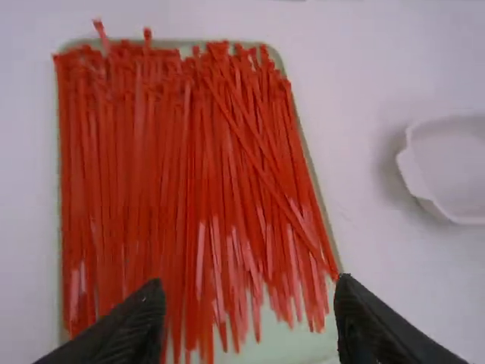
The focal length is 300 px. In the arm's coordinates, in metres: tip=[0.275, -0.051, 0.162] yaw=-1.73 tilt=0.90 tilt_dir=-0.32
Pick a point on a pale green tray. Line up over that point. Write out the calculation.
Pale green tray: at (311, 350)
Where the gripper would land: (207, 310)
Offset right in the picture ≈ 0.100 m
Offset up in the picture ≈ -0.036 m
Picture right, in the arm's axes = (cos(yaw), sin(yaw)) = (cos(-1.73), sin(-1.73)) = (-0.159, -0.987)
Picture up, in the arm's axes = (-sin(yaw), cos(yaw)) = (0.987, -0.159)
Move = offset right · picture right + offset up · picture up = 0.100 · (-0.159, -0.987) + (-0.036) · (0.987, -0.159) = (-0.051, -0.093) m
Target = tip + move = (0.275, -0.051) + (-0.051, -0.093) = (0.224, -0.144) m
Distance to move = √((-0.051)² + (-0.093)²) = 0.106 m
Lined up to begin with (within 0.02 m)? 0.106 ≥ 0.02, so no
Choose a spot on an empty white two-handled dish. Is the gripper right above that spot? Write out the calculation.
Empty white two-handled dish: at (447, 162)
Where the gripper would land: (207, 310)
Offset right in the picture ≈ 0.318 m
Offset up in the picture ≈ 0.186 m
Picture right, in the arm's axes = (cos(yaw), sin(yaw)) = (cos(-1.73), sin(-1.73)) = (-0.159, -0.987)
Picture up, in the arm's axes = (-sin(yaw), cos(yaw)) = (0.987, -0.159)
Move = offset right · picture right + offset up · picture up = 0.318 · (-0.159, -0.987) + 0.186 · (0.987, -0.159) = (0.133, -0.343) m
Target = tip + move = (0.275, -0.051) + (0.133, -0.343) = (0.408, -0.394) m
Distance to move = √(0.133² + (-0.343)²) = 0.368 m
Lined up (within 0.02 m)? 0.368 ≥ 0.02, so no
